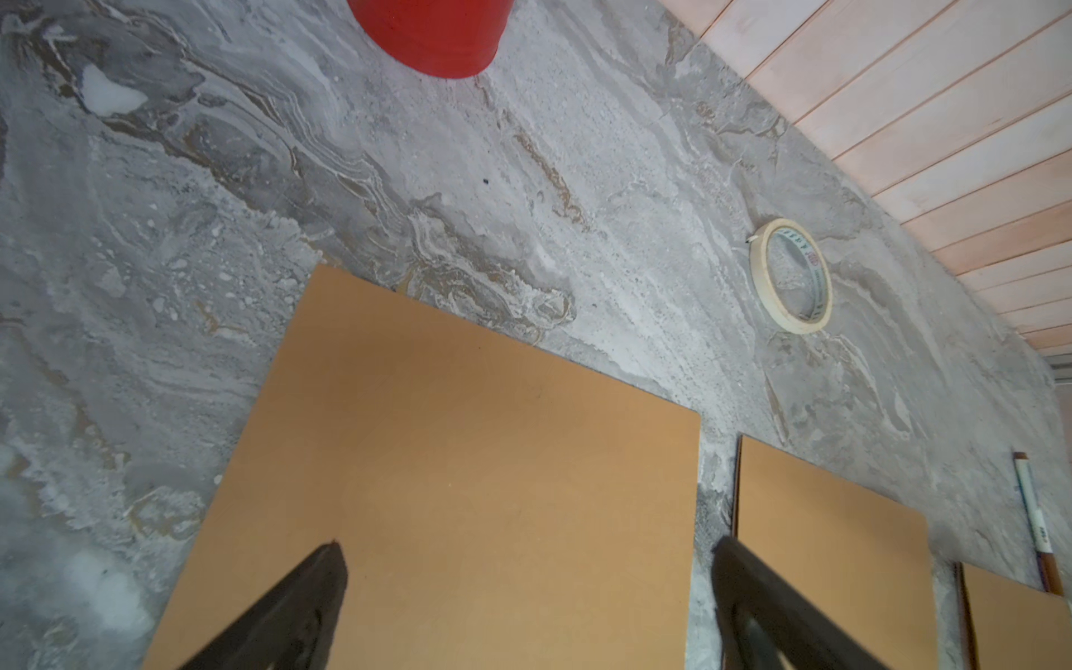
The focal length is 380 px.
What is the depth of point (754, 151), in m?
0.336
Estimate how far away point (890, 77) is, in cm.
35.1
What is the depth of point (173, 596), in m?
0.131
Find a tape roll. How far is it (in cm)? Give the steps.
Pixel: (798, 324)
Edges: (772, 221), (809, 332)
Apparent size = √((809 - 772)² + (332 - 221)²) = 117 px
Real size ≈ 9.0 cm
Distance from the camera = focal length × real size / apparent size = 380 × 9.0 / 117 = 29.2 cm
